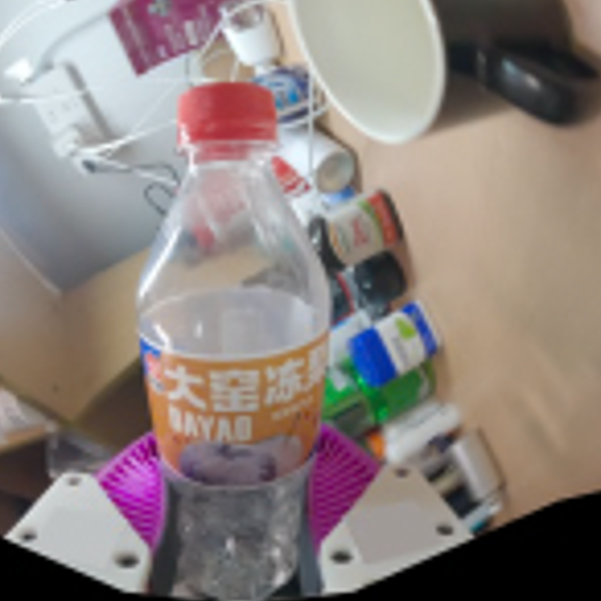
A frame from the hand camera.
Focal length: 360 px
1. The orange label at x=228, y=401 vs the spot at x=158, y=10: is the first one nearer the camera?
Yep
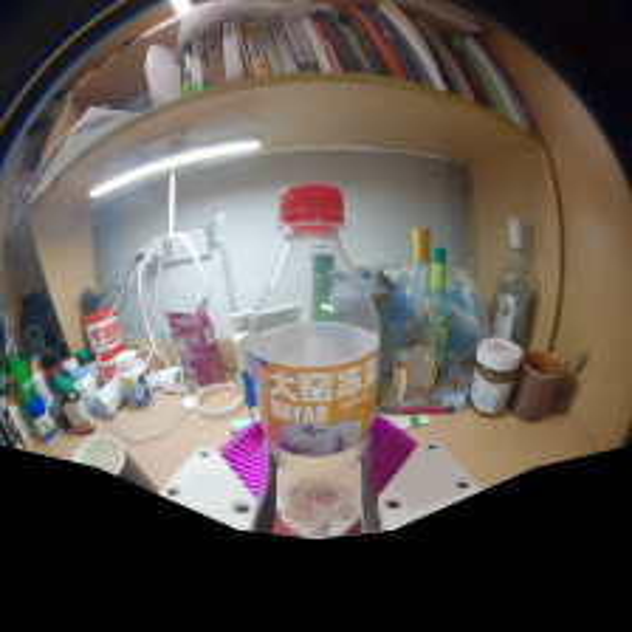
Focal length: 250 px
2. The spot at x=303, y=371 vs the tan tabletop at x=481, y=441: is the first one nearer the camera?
Yep
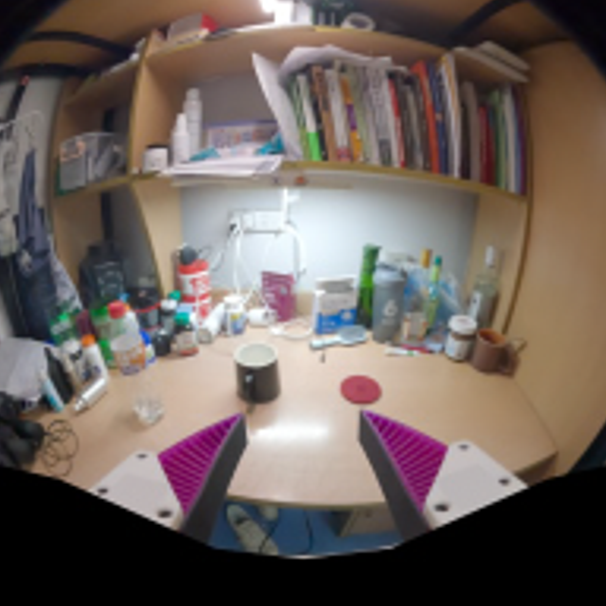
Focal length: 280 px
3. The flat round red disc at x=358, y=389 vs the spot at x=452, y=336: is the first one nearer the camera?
Yep
